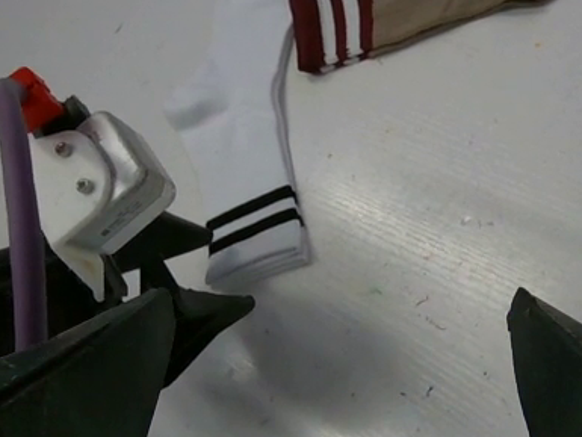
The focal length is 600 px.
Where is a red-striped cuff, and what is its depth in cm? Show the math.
Pixel: (333, 12)
Opposite edges: (293, 28), (371, 18)
Size in pixels = √((371 - 293)² + (28 - 18)²) = 79 px
Actual size ≈ 5.7 cm
Depth = focal length × actual size / size in pixels = 600 × 5.7 / 79 = 43.3 cm
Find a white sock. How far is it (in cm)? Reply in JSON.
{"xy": [224, 114], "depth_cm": 46.2}
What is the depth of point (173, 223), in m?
0.357
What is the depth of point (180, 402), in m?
0.402
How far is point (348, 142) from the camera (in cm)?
40.9
